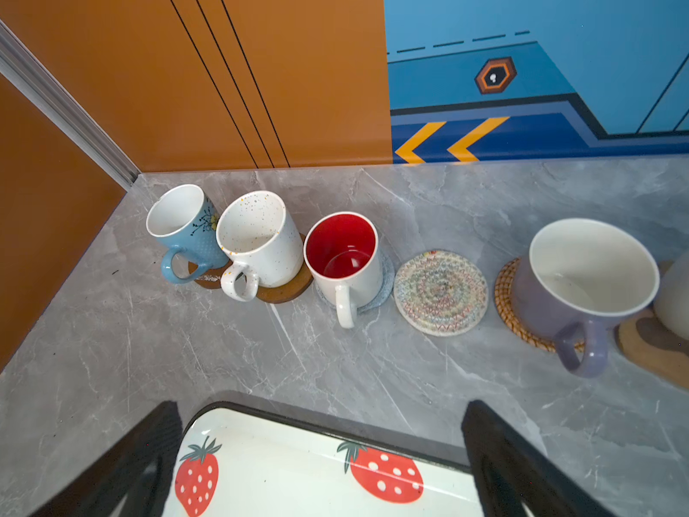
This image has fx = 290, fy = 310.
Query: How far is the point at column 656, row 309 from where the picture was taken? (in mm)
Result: Roughly 302 millimeters from the viewpoint.
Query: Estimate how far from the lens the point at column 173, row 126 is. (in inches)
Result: That's 21.0 inches.
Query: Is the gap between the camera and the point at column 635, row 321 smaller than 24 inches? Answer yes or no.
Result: Yes.
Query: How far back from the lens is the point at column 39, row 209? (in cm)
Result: That's 49.2 centimeters.
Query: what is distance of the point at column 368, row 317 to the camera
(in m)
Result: Roughly 0.365 meters from the viewpoint.
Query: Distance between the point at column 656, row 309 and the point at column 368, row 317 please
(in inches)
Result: Best guess: 11.0 inches.
